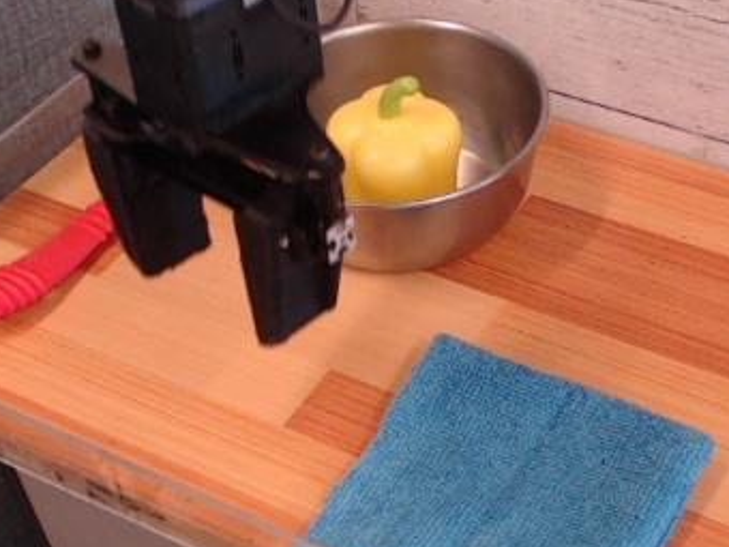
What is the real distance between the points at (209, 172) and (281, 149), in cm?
3.5
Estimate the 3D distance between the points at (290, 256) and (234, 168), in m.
0.03
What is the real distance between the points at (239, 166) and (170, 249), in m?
0.06
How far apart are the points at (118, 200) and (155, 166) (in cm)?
1.6
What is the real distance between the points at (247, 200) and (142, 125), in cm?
5.0
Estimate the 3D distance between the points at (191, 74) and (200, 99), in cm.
0.8
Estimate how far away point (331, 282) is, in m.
0.38
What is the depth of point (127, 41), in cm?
34.2
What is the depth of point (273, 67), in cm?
35.4
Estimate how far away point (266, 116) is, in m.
0.35
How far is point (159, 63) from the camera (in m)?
0.34
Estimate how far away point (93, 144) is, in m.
0.38
